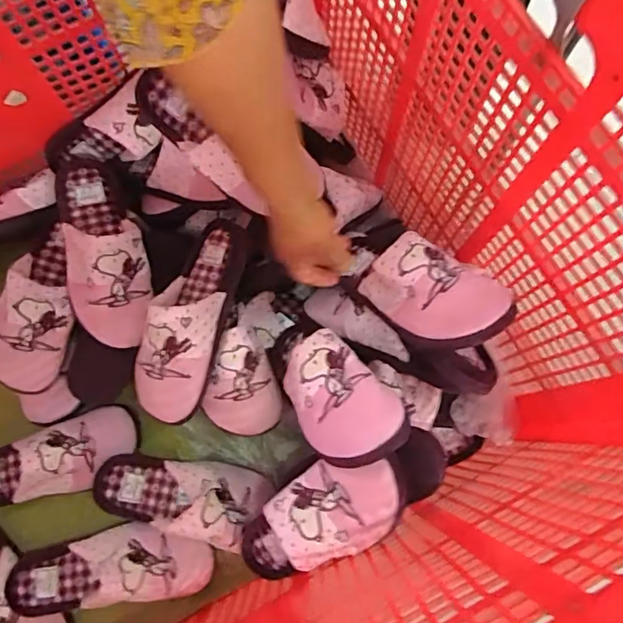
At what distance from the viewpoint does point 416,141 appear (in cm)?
61.6

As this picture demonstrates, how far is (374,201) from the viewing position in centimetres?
74.7

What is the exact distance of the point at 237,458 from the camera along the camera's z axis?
2.410ft

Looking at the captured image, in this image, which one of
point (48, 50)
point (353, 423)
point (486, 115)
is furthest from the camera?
point (48, 50)

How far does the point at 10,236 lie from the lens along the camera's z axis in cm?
70.6

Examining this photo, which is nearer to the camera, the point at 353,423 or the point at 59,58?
the point at 353,423

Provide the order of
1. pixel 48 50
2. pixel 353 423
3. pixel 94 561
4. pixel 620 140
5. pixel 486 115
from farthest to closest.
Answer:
pixel 94 561 → pixel 48 50 → pixel 353 423 → pixel 486 115 → pixel 620 140

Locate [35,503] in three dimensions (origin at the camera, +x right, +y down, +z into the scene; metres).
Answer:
(-0.362, 0.252, 0.703)

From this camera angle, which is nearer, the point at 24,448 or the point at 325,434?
the point at 325,434

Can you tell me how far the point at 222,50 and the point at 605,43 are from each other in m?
0.239

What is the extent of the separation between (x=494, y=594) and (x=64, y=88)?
661 millimetres

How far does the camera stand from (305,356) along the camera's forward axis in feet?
1.882

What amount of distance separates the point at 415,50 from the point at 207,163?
25.1 cm

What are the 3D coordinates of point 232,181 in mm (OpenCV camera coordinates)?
(-91, -151, 619)

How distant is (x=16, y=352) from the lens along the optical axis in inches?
25.88

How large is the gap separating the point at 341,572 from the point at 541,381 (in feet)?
1.011

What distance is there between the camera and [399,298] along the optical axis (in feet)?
1.843

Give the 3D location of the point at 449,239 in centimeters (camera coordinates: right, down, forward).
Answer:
(17.0, -8.9, 66.4)

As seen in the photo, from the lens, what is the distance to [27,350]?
2.159ft

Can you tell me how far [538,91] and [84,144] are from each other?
0.550 metres

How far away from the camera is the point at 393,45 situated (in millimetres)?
555

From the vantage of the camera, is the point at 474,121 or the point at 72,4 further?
the point at 72,4

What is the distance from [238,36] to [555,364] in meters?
0.450
